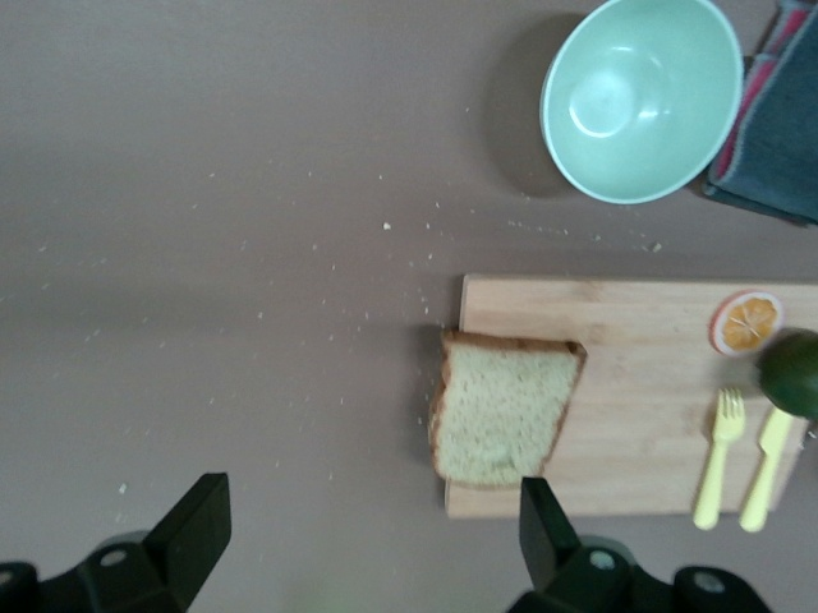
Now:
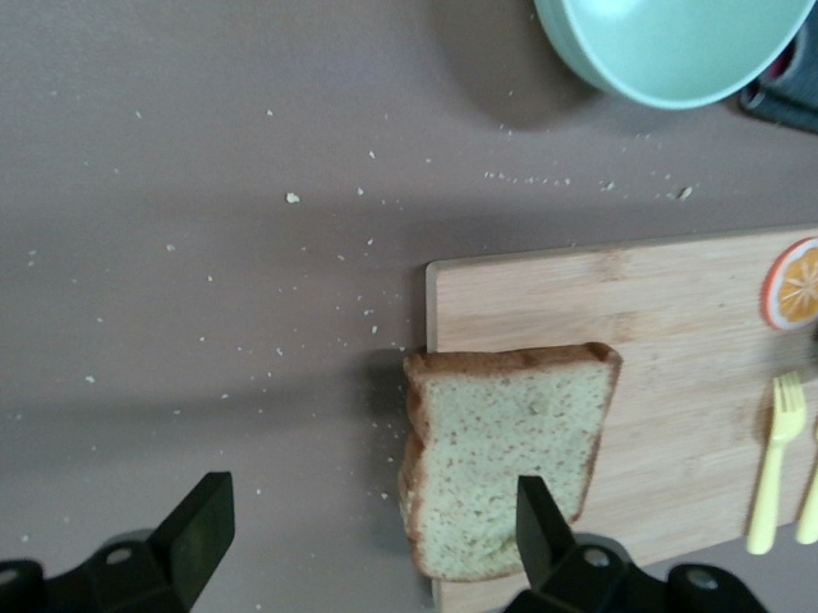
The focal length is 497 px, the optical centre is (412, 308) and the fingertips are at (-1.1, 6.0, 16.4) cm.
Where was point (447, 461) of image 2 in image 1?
[460, 401]
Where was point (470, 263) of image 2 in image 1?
[491, 277]
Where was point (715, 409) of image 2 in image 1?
[669, 405]
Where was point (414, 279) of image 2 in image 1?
[455, 283]
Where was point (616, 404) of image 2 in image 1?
[587, 387]
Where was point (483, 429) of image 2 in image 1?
[486, 385]
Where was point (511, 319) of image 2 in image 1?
[516, 317]
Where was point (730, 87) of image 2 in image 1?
[664, 190]
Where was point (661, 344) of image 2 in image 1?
[626, 351]
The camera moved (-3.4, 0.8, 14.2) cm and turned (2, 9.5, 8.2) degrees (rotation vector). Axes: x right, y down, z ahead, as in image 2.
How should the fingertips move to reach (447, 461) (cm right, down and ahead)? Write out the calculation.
Match in image 1: (460, 401)
Lens distortion: small
Without the rotation = (460, 401) rotated by (-2, -9.5, -8.2) degrees = (392, 417)
Shift in x = 392 - 447 = -55 px
Pixels from centre = 392 - 412 = -20 px
Depth = (focal length * move right - pixels from centre * move ahead) / shift = (497 * (-3.4) - (-20) * 14.2) / (-55) = (-1689.8 - (-284)) / (-55) = -1405.8 / (-55) = 25.6 cm
Right of the camera = (x - centre x) * depth / focal length = (447 - 412) * 25.6 / 497 = 1.8 cm
Down from the camera = (y - centre y) * depth / focal length = (461 - 308) * 25.6 / 497 = 7.9 cm
From the fingertips = (right, down, depth) - fingertips = (1.8, 7.9, 25.6) - (-1.1, 6.0, 16.4) = (2.9, 1.9, 9.2) cm
Is that point where the fingertips would close? no
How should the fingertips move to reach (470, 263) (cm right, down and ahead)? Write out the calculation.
Match in image 1: (491, 277)
Lens distortion: small
Without the rotation = (491, 277) rotated by (-2, -9.5, -8.2) degrees = (404, 290)
Shift in x = 404 - 470 = -66 px
Pixels from centre = 404 - 412 = -8 px
Depth = (focal length * move right - pixels from centre * move ahead) / shift = (497 * (-3.4) - (-8) * 14.2) / (-66) = (-1689.8 - (-113.6)) / (-66) = -1576.2 / (-66) = 23.9 cm
Right of the camera = (x - centre x) * depth / focal length = (470 - 412) * 23.9 / 497 = 2.8 cm
Down from the camera = (y - centre y) * depth / focal length = (263 - 308) * 23.9 / 497 = -2.2 cm
From the fingertips = (right, down, depth) - fingertips = (2.8, -2.2, 23.9) - (-1.1, 6.0, 16.4) = (3.9, -8.2, 7.5) cm
Is that point where the fingertips would close? no
